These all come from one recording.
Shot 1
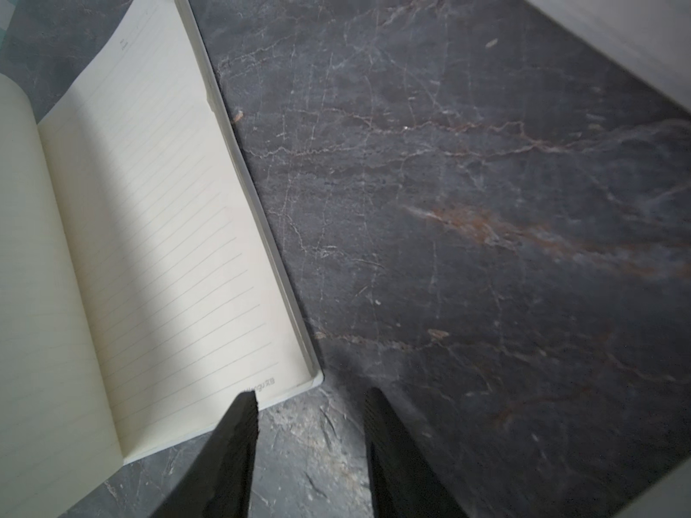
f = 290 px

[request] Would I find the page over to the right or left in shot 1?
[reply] left
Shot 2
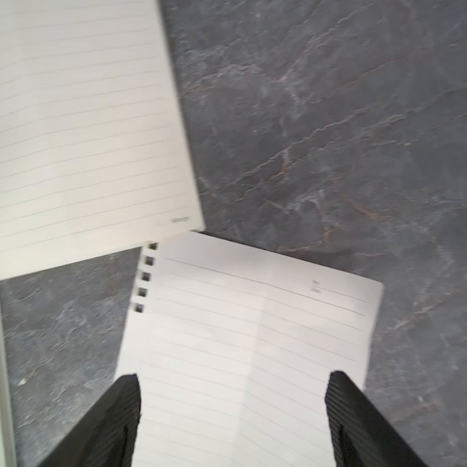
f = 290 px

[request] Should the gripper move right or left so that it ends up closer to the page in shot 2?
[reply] left
